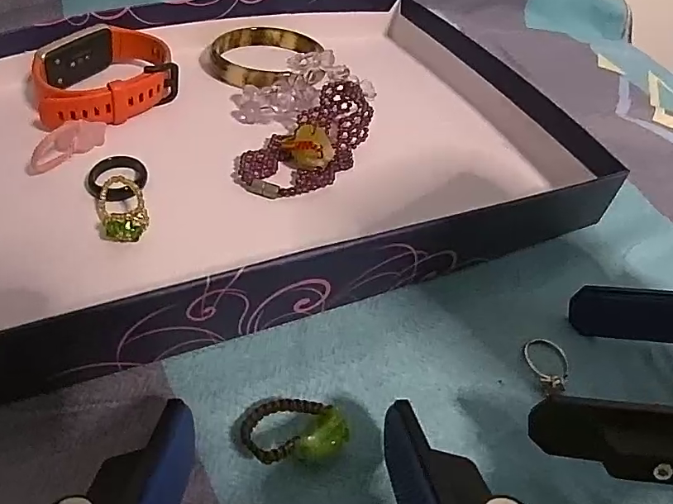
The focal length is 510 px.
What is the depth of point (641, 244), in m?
0.196
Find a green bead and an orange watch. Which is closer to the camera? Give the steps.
Green bead: at (323, 440), depth: about 12.0 cm
Orange watch: at (70, 60), depth: about 20.9 cm
Compare the depths: 12.0 < 20.9
Answer: green bead
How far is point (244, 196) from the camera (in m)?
0.180
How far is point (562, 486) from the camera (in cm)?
12.3
